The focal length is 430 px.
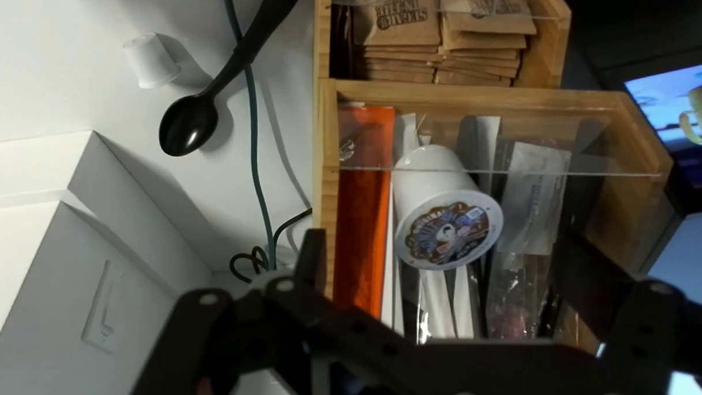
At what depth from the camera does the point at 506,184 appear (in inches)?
9.45

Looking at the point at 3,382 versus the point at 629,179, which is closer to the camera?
the point at 629,179

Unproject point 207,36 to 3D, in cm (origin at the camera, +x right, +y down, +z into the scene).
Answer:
(-16.1, -18.1, 48.2)

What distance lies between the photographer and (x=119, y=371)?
0.617 m

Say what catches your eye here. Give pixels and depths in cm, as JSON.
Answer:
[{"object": "white cup", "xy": [151, 60], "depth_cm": 46.6}, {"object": "black spoon", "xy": [188, 123], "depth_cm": 54.8}]

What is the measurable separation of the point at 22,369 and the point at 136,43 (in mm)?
369

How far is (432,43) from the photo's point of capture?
0.304 meters

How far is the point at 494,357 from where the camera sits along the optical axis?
0.296 feet

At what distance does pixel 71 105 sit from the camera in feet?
1.802

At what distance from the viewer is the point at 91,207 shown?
56.7cm

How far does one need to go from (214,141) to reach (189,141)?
0.048m

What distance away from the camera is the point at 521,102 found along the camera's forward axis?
0.224 metres

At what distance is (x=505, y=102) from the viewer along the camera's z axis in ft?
0.734

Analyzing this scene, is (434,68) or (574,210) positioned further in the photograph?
(434,68)

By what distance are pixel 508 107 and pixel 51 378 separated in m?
0.570

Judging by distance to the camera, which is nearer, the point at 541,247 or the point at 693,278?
the point at 541,247

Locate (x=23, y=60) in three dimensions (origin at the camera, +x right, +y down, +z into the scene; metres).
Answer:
(-0.376, -0.158, 0.497)

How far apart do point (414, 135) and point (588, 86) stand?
6.49 inches
